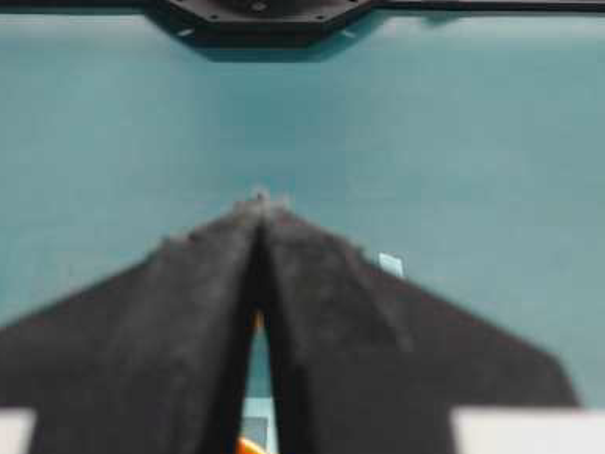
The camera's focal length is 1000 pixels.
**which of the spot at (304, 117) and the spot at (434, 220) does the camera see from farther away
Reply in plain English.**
Of the pair the spot at (304, 117) and the spot at (434, 220), the one farther out is the spot at (304, 117).

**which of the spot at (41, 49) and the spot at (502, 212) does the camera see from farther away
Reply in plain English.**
Of the pair the spot at (41, 49) and the spot at (502, 212), the one farther out is the spot at (41, 49).

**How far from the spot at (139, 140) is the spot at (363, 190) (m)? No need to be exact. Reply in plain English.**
The 3D distance between the spot at (363, 190) and the spot at (139, 140) comes to 0.15 m.

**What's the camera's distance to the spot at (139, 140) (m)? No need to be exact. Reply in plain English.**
The spot at (139, 140) appears at a camera distance of 0.65 m.

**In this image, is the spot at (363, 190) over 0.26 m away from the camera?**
yes

